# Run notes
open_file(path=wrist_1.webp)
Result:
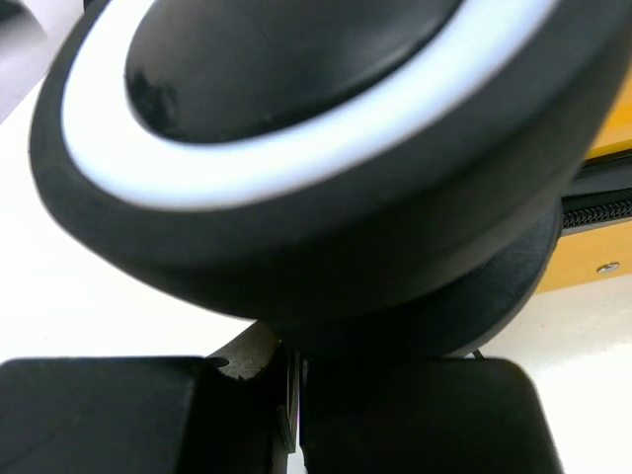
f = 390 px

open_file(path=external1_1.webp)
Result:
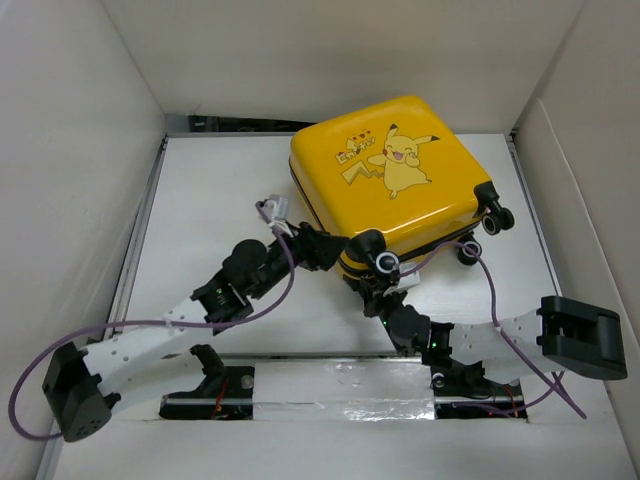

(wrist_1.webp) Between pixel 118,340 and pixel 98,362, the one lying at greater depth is pixel 118,340.
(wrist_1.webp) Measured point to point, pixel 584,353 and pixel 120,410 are 23.7 cm apart.
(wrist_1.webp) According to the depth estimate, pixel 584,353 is 20.3 cm from the camera.
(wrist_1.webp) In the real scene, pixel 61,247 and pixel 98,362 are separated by 41.0 cm, point to point.
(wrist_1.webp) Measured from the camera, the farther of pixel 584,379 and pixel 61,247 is pixel 61,247.
